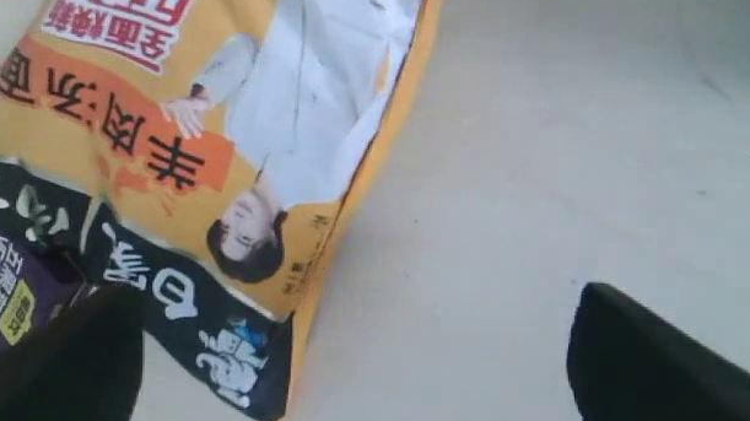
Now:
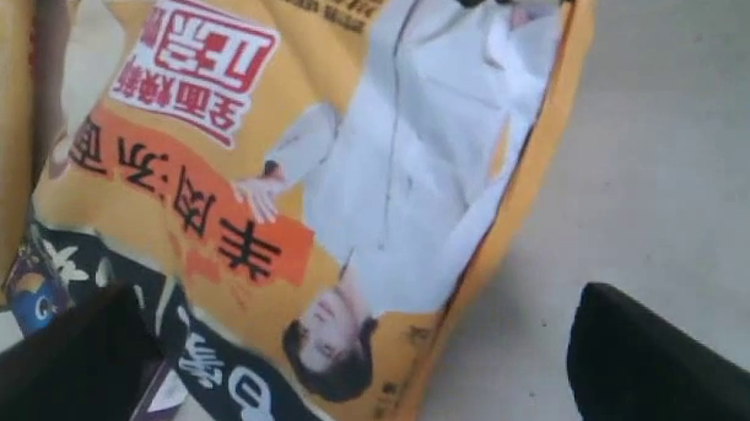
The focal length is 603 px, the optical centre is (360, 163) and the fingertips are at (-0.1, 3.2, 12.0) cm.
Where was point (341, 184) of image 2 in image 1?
[258, 102]
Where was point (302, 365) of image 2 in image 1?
[224, 256]
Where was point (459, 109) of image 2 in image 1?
[352, 40]
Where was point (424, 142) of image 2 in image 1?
[325, 66]
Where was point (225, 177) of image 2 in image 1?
[154, 100]
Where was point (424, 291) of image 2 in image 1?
[325, 185]
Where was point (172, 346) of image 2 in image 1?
[96, 261]
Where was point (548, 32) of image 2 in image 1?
out of view
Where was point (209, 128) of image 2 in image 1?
[139, 57]
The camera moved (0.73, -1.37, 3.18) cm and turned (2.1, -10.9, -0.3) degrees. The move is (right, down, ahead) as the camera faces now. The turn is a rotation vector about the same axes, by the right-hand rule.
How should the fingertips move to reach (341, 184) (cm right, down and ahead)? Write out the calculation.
Same point in image 1: (258, 102)
Lens distortion: small
Corrected for the turn = (258, 102) rotated by (-2.1, 10.9, 0.3) degrees = (374, 125)
Disparity in y = 125 - 184 = -59 px
Pixels from centre = 125 - 163 = -38 px
Depth = (focal length * move down - pixels from centre * move ahead) / disparity = (603 * (-1.37) - (-38) * 3.18) / (-59) = (-826.11 - (-120.84)) / (-59) = -705.27 / (-59) = 12.0 cm
Right of the camera = (x - centre x) * depth / focal length = (341 - 360) * 12.0 / 603 = -0.4 cm
Down from the camera = (y - centre y) * depth / focal length = (184 - 163) * 12.0 / 603 = 0.4 cm
Offset = (right, down, depth) - fingertips = (-0.4, 0.4, 12.0) - (-0.1, 3.2, 12.0) = (-0.3, -2.8, 0.0) cm
Between the fingers? no
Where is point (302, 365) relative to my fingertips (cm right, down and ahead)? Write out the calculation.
Same point in image 1: (224, 256)
Lens distortion: small
Corrected for the turn = (224, 256) rotated by (-2.1, 10.9, 0.3) degrees = (340, 276)
Disparity in y = 276 - 365 = -89 px
Pixels from centre = 276 - 163 = 113 px
Depth = (focal length * move down - pixels from centre * move ahead) / disparity = (603 * (-1.37) - 113 * 3.18) / (-89) = (-826.11 - 359.34) / (-89) = -1185.45 / (-89) = 13.3 cm
Right of the camera = (x - centre x) * depth / focal length = (302 - 360) * 13.3 / 603 = -1.3 cm
Down from the camera = (y - centre y) * depth / focal length = (365 - 163) * 13.3 / 603 = 4.5 cm
Offset = (right, down, depth) - fingertips = (-1.3, 4.5, 13.3) - (-0.1, 3.2, 12.0) = (-1.2, 1.3, 1.3) cm
Between the fingers? maybe
